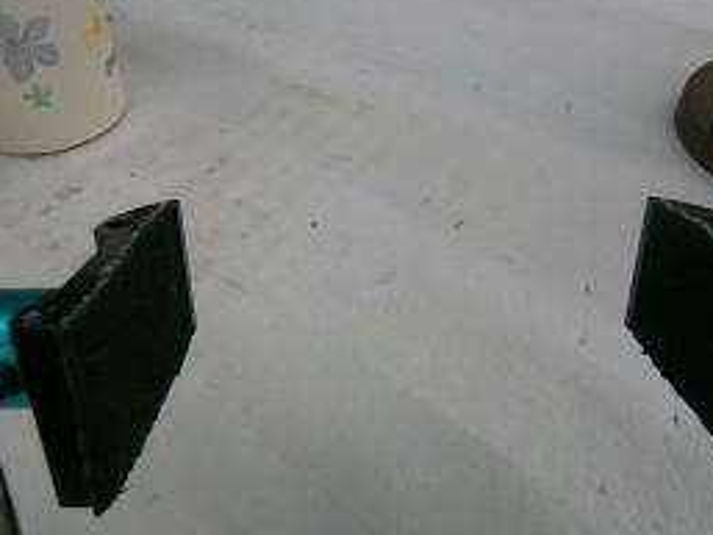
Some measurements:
Compute the norm of the vector from pixel [245, 525] to pixel [464, 184]. (in centimeters) Digits only.
12.6
I want the one farther from the camera, pixel [245, 525] or the cup at [37, 48].
cup at [37, 48]
Estimate the camera's range to pixel [625, 436]. (in centimeters) Digits only.
13.5
For this image, determine the depth of pixel [464, 184]. (in centimeters) Digits only.
20.1
Is the distance from the camera to pixel [403, 84] greater than the distance to pixel [245, 514]? Return a boolean.
true
